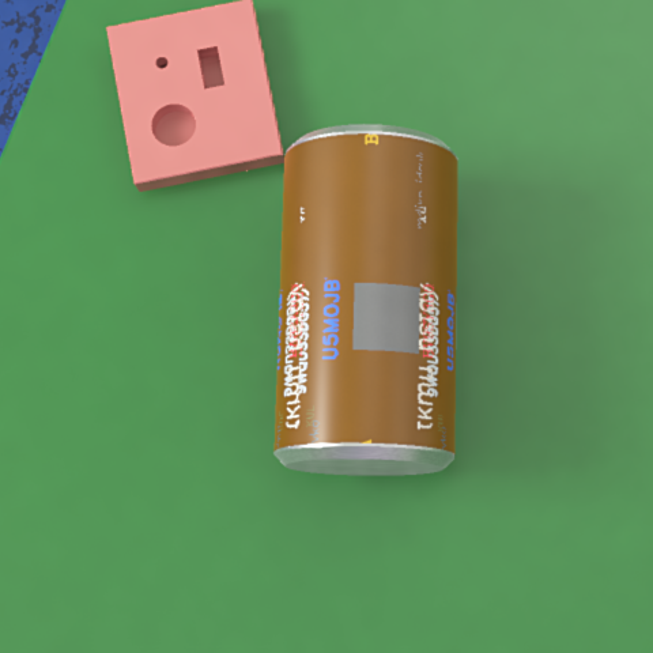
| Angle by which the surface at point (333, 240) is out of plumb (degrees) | 71 |
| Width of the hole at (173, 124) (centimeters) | 1.8 |
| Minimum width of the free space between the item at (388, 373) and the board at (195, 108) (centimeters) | 1.3 |
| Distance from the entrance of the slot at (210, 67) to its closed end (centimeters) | 1.0 |
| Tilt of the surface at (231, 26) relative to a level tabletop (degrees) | 0 |
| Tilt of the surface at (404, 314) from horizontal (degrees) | 26 |
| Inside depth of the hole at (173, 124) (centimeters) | 0.9 |
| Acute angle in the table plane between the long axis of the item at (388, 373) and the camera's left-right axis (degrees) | 88 |
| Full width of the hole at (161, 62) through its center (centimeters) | 0.5 |
